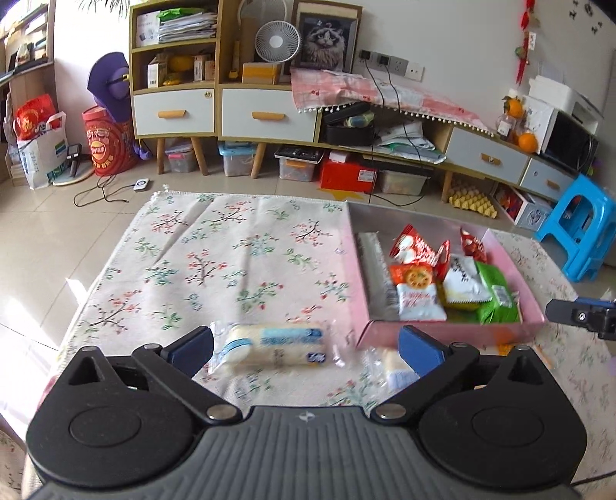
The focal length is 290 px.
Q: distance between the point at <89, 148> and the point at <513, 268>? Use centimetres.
167.5
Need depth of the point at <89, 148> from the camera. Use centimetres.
106.0
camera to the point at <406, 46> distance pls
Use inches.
37.4
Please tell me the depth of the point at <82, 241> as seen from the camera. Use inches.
30.9
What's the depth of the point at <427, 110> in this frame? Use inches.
36.1
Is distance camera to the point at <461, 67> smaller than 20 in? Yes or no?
no
